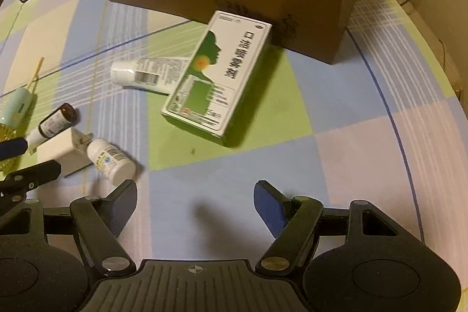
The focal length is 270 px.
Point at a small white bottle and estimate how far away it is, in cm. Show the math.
Pixel: (109, 160)
Opposite edges: (100, 171), (120, 150)
Span in pixels = √((120 − 100)² + (171 − 150)²) = 29 px
Physical span ≈ 2.6 cm
Depth = focal length × physical span ÷ span in pixels = 270 × 2.6 ÷ 29 = 24.2 cm
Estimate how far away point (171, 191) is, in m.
0.227
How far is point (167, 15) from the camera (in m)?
0.327
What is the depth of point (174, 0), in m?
0.289
